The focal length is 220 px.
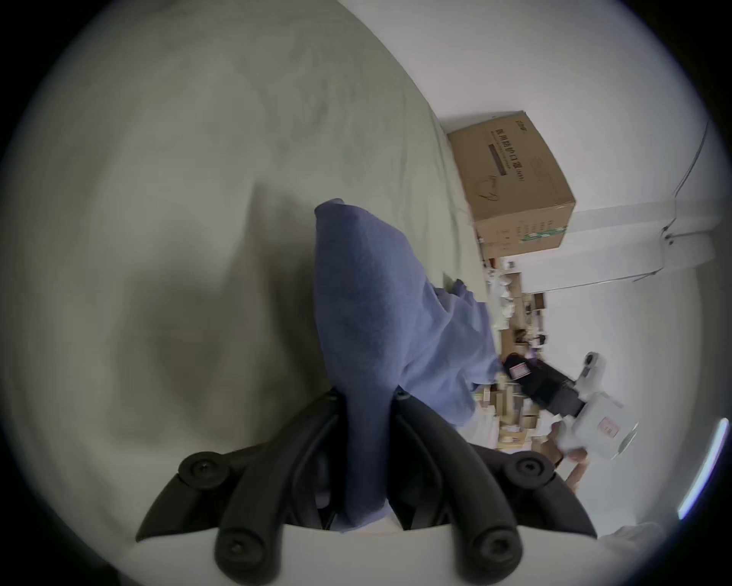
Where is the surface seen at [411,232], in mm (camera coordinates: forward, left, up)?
(248, -54, 73)

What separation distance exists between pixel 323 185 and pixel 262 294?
0.293 feet

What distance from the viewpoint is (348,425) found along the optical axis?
0.261ft

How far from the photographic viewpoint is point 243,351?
0.281 ft

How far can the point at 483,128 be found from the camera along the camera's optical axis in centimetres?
81.5

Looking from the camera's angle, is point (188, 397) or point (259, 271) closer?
point (188, 397)

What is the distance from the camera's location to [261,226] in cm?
10.0

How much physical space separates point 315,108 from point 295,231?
0.403ft

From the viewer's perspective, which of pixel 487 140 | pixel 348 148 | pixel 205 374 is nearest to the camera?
pixel 205 374

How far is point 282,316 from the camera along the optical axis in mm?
105

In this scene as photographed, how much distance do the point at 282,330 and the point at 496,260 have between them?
58.34 inches

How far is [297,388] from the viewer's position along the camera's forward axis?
10.6 centimetres

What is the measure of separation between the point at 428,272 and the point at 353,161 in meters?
0.16

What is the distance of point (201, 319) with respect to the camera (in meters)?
0.07

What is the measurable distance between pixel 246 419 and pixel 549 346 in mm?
3494

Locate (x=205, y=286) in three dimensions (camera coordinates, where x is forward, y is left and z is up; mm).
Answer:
(75, 68, 3)

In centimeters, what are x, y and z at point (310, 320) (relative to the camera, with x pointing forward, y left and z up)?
(12.0, 3.1, -1.5)

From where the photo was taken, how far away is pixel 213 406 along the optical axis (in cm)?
6.9

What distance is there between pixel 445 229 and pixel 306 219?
12.97 inches

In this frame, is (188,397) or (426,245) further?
(426,245)

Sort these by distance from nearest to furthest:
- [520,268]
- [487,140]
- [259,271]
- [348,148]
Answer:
[259,271], [348,148], [487,140], [520,268]

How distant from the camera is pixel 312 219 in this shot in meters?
0.13

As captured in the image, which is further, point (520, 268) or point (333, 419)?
point (520, 268)
